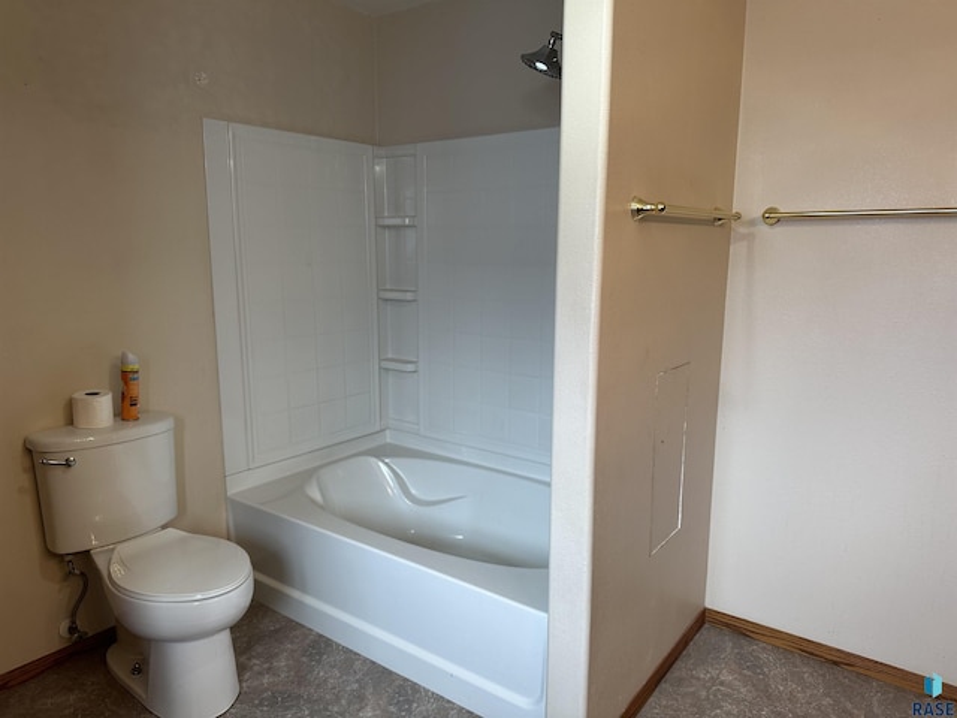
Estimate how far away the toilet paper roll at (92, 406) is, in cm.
209.2
